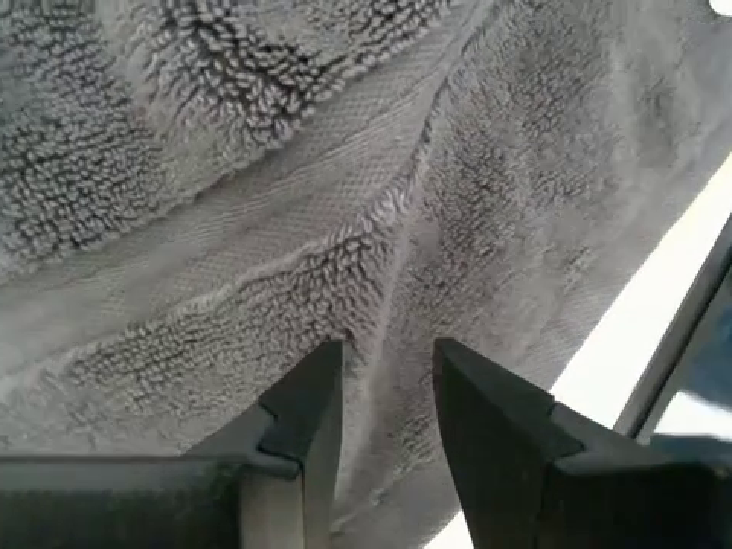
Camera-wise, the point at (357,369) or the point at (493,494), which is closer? That's the point at (493,494).
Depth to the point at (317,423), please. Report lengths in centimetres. 6.6 centimeters.
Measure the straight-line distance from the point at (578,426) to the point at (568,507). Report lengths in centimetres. Looks like 1.5 centimeters.
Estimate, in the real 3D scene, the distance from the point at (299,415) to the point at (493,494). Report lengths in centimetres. My estimate is 3.2 centimeters.
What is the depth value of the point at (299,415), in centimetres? 6.7 centimeters.
